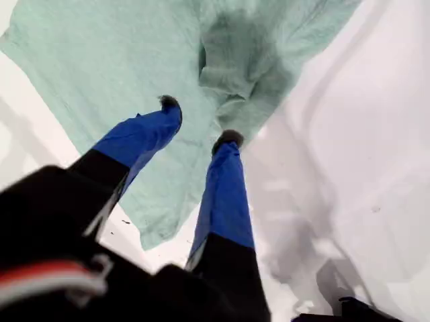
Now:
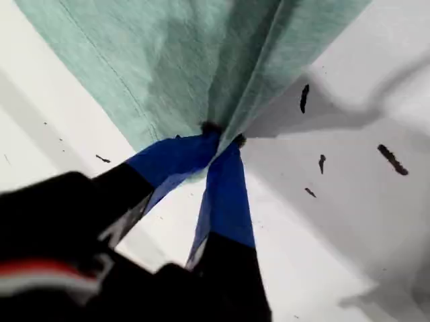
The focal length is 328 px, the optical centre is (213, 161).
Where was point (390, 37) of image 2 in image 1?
[253, 157]
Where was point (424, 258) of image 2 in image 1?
[291, 250]
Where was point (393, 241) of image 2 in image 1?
[276, 243]
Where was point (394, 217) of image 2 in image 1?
[273, 230]
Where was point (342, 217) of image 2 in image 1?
[254, 234]
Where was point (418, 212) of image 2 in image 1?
[281, 226]
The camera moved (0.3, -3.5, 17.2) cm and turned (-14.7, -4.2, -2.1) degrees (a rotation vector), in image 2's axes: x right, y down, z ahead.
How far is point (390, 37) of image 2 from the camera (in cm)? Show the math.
Match in image 1: (253, 157)
Lens distortion: small
With the camera's turn undone = (253, 157) rotated by (14.7, 4.2, 2.1) degrees = (281, 72)
Shift in x = 281 - 390 = -109 px
Pixels from centre = 281 - 213 = 68 px
Depth = (focal length * move right - pixels from centre * move ahead) / shift = (328 * 0.3 - 68 * 17.2) / (-109) = (98.4 - 1169.6) / (-109) = -1071.2 / (-109) = 9.8 cm
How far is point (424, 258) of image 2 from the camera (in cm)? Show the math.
Match in image 1: (291, 250)
Lens distortion: small
With the camera's turn undone = (291, 250) rotated by (14.7, 4.2, 2.1) degrees = (312, 168)
Shift in x = 312 - 424 = -112 px
Pixels from centre = 312 - 213 = 99 px
Depth = (focal length * move right - pixels from centre * move ahead) / shift = (328 * 0.3 - 99 * 17.2) / (-112) = (98.4 - 1702.8) / (-112) = -1604.4 / (-112) = 14.3 cm
